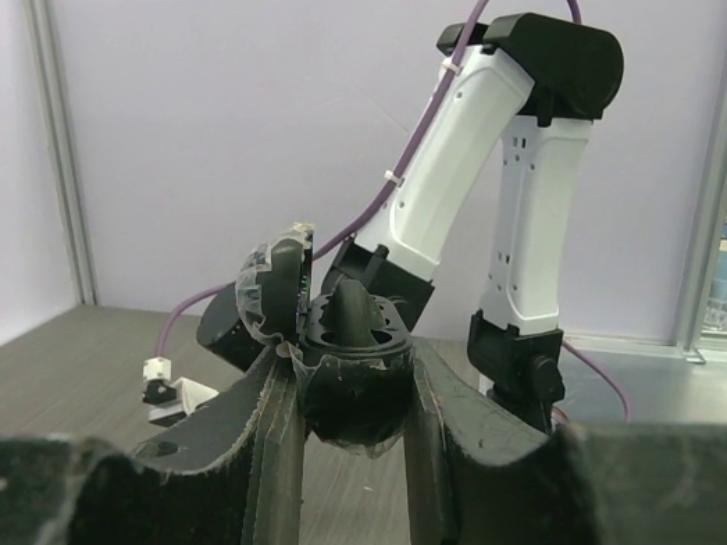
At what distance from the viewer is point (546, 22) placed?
38.9cm

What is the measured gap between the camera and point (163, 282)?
968mm

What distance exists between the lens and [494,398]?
0.547 meters

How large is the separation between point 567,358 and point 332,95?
1.675ft

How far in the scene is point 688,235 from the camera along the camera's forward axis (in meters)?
0.766

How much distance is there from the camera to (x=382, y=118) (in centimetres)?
79.8

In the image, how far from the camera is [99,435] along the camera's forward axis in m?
0.609

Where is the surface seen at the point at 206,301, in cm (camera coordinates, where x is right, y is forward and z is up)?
(-27.2, 94.6, -4.9)

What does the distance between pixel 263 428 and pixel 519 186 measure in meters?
0.424

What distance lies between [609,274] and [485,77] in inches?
20.36

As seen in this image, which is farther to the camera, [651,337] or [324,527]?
[651,337]

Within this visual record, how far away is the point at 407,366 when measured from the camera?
0.386 ft

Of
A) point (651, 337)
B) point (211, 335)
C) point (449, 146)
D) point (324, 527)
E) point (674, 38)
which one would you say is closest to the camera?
point (211, 335)

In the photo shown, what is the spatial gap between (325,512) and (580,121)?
0.400 meters

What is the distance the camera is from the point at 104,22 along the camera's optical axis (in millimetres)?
852

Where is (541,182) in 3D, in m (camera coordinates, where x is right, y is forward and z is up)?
(0.149, 0.457, 0.075)

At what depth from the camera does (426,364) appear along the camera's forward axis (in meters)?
0.115

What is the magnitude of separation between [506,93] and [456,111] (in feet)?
0.137

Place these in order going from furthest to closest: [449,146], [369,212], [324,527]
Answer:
[324,527] > [369,212] > [449,146]

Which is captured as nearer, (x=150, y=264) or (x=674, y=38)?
(x=674, y=38)

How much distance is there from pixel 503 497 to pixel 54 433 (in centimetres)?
68.5

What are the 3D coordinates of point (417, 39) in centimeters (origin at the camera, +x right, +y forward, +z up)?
(7.5, 75.7, 32.3)

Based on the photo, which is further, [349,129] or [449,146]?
[349,129]
